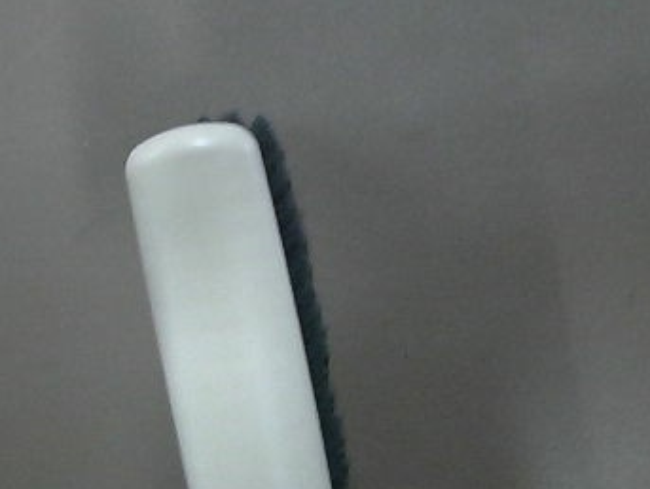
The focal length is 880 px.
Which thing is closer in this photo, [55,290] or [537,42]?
[537,42]

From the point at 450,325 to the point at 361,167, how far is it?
0.192 ft

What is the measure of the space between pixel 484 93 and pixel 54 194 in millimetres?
150

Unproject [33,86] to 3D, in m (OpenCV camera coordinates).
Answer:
(-0.102, -0.055, 0.297)

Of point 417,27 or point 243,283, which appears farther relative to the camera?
point 417,27

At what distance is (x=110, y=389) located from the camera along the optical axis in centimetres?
30.4

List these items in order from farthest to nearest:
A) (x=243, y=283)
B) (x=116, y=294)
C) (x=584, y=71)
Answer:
(x=116, y=294) > (x=584, y=71) > (x=243, y=283)

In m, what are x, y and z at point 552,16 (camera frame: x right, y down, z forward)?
(0.072, -0.073, 0.278)

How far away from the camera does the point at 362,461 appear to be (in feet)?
0.972

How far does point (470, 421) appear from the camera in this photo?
292 mm

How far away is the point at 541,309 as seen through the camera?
11.28 inches

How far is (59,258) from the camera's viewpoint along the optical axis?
30.2cm

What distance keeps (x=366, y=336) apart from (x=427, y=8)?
0.358ft

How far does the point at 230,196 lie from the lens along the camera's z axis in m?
0.239

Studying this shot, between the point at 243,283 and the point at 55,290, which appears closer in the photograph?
the point at 243,283

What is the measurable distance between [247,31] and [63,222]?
0.092 m

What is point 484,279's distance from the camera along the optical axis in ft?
0.943

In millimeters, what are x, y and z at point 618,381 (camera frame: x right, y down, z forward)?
(92, 43, 286)

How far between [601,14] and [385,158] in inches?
3.20

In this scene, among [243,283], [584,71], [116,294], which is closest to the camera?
[243,283]

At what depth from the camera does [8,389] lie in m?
0.308

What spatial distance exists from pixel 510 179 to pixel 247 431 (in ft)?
0.380

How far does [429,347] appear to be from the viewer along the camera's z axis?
291 millimetres
